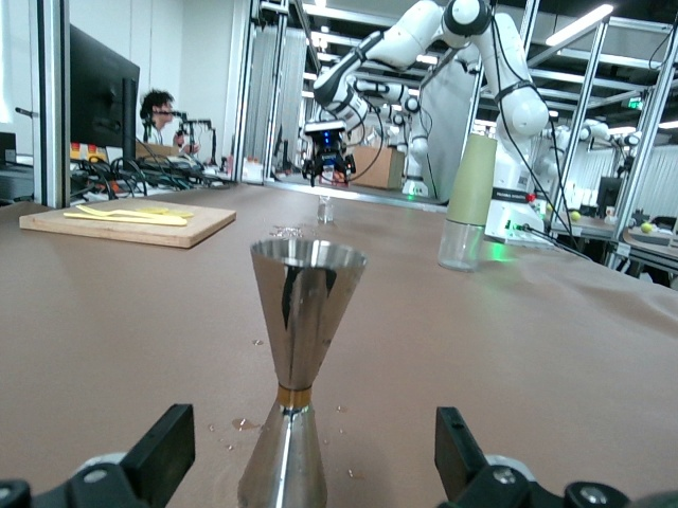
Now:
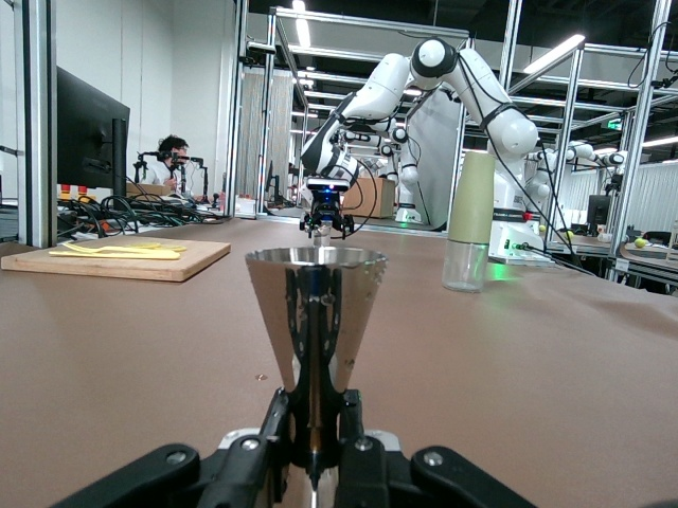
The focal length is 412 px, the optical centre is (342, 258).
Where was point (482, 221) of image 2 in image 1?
[480, 203]
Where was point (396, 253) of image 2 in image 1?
[399, 227]
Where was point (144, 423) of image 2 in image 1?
[154, 377]
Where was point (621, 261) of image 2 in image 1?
[623, 246]
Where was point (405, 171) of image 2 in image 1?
[415, 143]
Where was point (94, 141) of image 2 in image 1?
[104, 100]
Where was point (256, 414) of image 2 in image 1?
[252, 374]
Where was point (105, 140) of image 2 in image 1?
[115, 99]
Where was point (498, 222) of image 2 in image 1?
[500, 202]
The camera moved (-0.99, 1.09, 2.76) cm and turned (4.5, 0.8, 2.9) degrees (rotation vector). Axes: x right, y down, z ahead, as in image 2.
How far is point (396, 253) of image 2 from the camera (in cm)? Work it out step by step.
In image 1: (399, 227)
Lens distortion: small
Without the rotation = (399, 227) rotated by (-4.5, -0.8, -2.9) degrees = (392, 257)
Disparity in x = 392 - 396 = -4 px, too small to triangulate
Depth ≈ 116.5 cm
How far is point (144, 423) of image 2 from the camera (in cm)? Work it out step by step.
In image 1: (154, 377)
Lens distortion: small
Without the rotation = (154, 377) rotated by (-4.5, -0.8, -2.9) degrees = (149, 424)
Disparity in x = 149 - 144 = 5 px, too small to triangulate
Depth ≈ 22.9 cm
